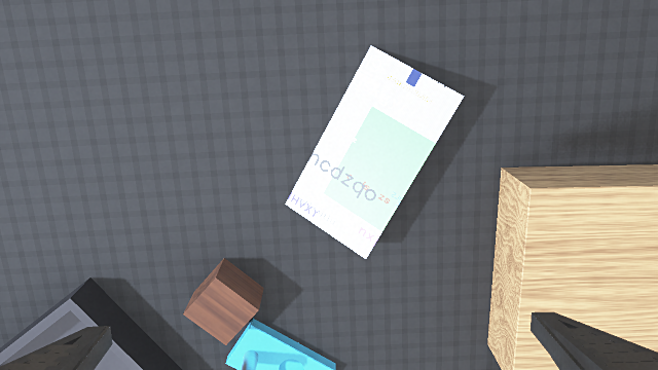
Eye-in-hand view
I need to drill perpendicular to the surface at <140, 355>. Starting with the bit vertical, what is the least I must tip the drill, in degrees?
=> Roughly 90 degrees
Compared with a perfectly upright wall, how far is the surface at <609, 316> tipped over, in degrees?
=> Roughly 90 degrees
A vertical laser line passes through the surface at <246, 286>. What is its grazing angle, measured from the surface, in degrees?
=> Roughly 0 degrees
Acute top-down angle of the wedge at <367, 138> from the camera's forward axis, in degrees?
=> Roughly 31 degrees
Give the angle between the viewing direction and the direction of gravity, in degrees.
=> Roughly 16 degrees
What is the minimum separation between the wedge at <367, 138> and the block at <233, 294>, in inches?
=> Roughly 2 inches
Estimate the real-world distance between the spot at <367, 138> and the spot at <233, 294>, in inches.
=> Roughly 4 inches
